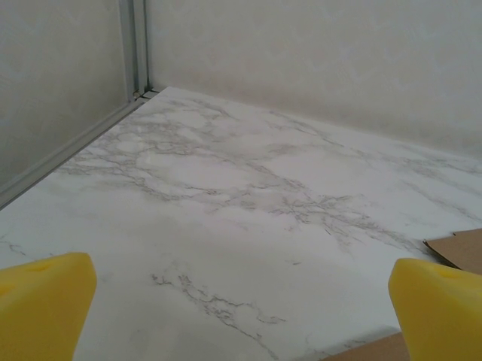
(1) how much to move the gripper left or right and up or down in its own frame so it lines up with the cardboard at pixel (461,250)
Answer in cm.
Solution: It's 20.0 centimeters to the right and 11.7 centimeters down.
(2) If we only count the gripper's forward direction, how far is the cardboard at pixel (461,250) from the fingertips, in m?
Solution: Approx. 0.137 meters.
